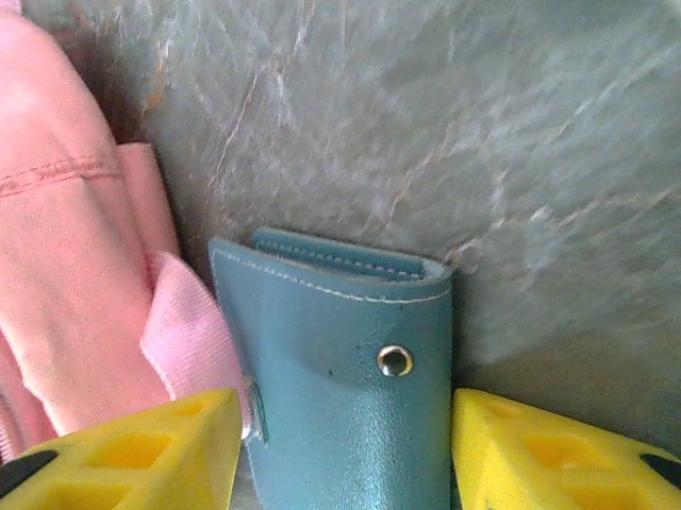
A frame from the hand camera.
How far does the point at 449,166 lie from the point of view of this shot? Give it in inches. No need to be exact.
3 inches

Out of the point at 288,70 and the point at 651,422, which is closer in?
the point at 651,422

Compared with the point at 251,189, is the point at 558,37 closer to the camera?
yes

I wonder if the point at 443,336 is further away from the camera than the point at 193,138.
no

